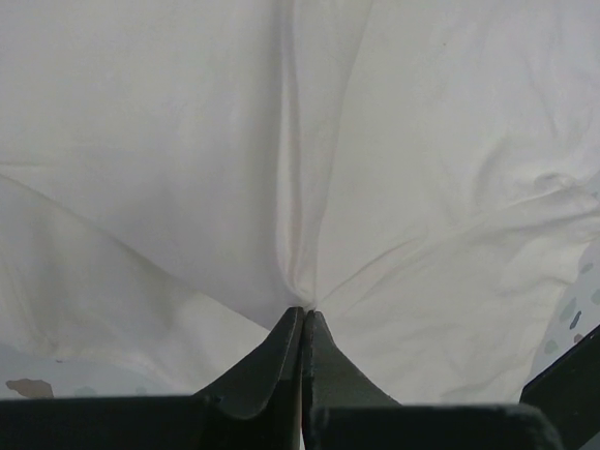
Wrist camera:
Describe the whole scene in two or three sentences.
A large piece of plain white fabric with several folds and creases fills most of the view. The dark gripper reaches in from the bottom edge, with its tips at a fold in the fabric. A pale surface with scattered coloured spots shows in the lower corners, and a black object is at the lower right.
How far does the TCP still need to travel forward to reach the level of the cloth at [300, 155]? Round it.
8 centimetres
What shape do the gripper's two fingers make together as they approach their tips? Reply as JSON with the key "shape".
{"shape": "triangular"}
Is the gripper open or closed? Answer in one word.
Closed
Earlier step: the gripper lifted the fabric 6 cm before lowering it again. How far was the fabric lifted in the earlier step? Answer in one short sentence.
The fabric was lifted 6 cm.
